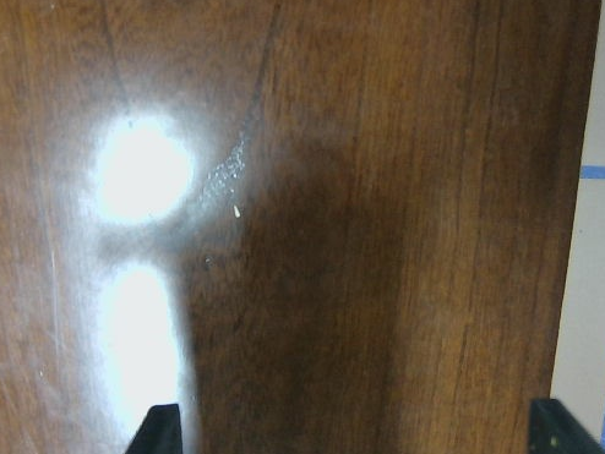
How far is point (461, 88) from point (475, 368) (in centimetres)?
11.4

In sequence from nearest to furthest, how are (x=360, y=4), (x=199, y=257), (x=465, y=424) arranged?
(x=360, y=4), (x=199, y=257), (x=465, y=424)

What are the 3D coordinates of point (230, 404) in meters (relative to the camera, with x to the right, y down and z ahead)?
(-0.030, 0.074, 0.240)

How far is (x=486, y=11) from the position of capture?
20.0 cm

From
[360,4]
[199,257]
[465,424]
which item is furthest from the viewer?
[465,424]

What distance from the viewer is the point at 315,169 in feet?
0.703

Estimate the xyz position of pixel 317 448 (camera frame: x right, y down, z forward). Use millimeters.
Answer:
(7, 95, 246)

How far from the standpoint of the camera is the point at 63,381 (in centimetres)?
23.6

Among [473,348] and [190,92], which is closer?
[190,92]

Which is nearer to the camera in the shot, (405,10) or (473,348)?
(405,10)

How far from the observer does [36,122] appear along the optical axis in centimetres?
20.9

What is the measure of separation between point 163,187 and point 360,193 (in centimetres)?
7.5

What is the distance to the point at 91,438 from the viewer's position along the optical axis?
243mm

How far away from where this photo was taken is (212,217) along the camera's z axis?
219 millimetres

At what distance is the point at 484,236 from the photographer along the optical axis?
221mm

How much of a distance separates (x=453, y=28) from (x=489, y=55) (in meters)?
0.016

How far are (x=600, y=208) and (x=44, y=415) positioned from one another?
1.323 feet

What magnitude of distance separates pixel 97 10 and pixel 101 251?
0.089 metres

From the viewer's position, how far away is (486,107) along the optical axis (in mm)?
208

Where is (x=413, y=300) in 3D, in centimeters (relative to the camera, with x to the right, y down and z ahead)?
(4.4, 2.9, 22.8)

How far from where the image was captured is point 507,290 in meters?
0.227

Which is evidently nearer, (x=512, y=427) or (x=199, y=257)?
(x=199, y=257)

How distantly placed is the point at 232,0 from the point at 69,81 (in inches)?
2.60
